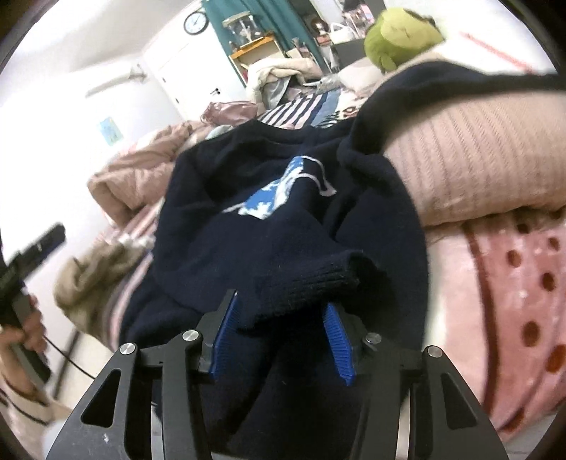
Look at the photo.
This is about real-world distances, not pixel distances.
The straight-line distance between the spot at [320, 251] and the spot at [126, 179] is 87.6 cm.
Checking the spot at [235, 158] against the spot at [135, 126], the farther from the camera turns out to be the spot at [135, 126].
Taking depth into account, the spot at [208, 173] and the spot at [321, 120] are 39.5 cm apart.
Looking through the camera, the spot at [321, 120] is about 57.1 cm away.
